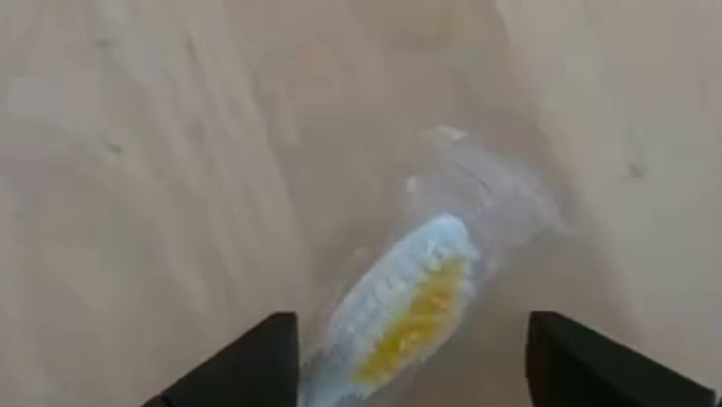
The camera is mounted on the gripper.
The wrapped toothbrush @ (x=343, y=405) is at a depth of 11.3 cm.
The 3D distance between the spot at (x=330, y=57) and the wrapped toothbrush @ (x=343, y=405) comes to 6.2 cm.
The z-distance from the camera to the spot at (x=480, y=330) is 11.4 cm.
